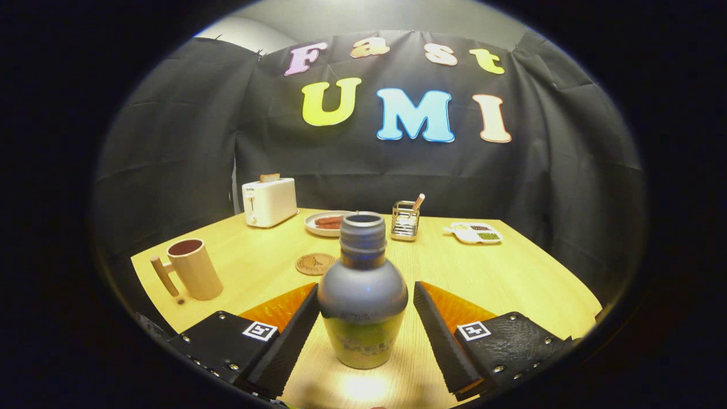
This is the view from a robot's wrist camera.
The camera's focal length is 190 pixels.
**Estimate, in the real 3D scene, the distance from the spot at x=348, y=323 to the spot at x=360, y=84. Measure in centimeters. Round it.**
99 cm

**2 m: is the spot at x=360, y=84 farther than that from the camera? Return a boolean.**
false

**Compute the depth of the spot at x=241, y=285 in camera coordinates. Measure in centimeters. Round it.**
27 cm

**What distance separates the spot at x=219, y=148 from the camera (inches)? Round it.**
34 in

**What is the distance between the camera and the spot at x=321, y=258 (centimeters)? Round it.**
38 cm

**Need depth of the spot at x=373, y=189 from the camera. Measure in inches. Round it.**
33 in

